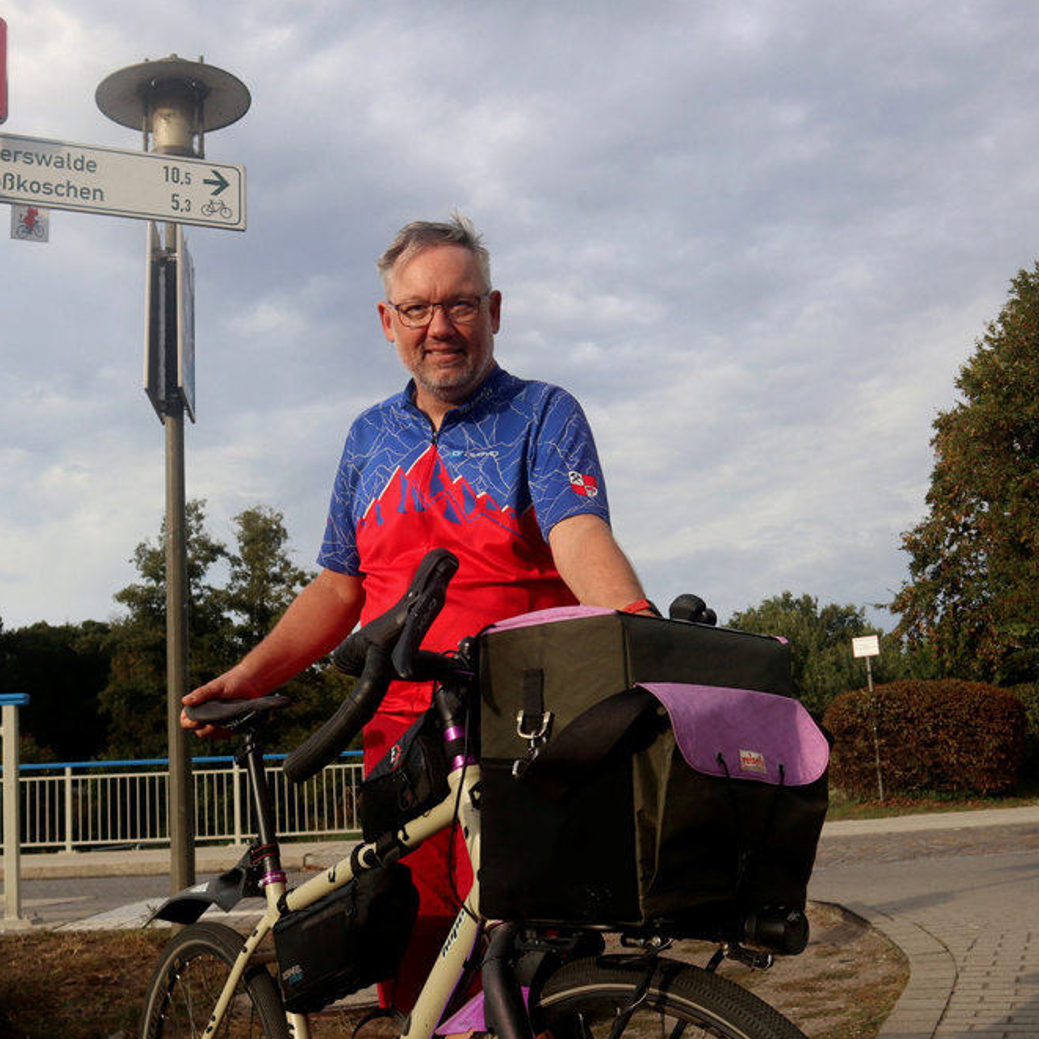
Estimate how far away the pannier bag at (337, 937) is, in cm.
226.4
